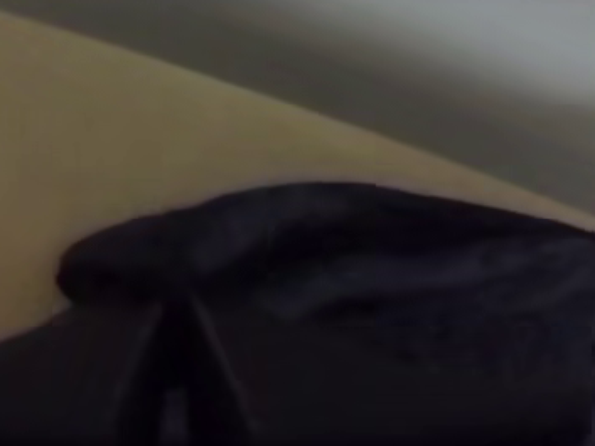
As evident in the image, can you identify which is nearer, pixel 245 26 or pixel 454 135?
pixel 245 26

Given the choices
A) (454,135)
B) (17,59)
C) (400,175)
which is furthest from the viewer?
(454,135)

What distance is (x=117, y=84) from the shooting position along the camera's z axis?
185 millimetres

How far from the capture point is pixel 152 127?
0.183m

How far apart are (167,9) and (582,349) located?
0.909ft

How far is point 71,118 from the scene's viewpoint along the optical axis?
0.173 meters

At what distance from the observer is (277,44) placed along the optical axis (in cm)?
32.8

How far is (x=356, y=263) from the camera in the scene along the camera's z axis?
7.18 inches

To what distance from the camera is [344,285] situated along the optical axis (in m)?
0.179

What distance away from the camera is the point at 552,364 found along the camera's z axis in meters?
0.205

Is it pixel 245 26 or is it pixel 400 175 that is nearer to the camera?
pixel 400 175

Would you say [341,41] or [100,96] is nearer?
[100,96]

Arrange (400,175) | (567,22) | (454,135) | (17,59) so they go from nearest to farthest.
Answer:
(17,59) < (400,175) < (567,22) < (454,135)

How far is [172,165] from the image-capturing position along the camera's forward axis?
179 millimetres

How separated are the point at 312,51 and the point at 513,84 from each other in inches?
4.98

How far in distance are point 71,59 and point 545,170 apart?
0.337m

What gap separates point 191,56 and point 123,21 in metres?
0.047

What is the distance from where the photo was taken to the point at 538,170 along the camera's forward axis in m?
0.398

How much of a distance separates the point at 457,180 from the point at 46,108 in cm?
15.3

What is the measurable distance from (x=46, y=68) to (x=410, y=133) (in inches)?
10.19

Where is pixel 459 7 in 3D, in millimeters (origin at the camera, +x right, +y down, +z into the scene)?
(91, -111, 291)

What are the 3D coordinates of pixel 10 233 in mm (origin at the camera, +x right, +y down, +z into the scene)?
(-80, 4, 150)

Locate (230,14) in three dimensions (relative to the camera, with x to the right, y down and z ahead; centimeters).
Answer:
(-3.6, -11.7, 31.1)
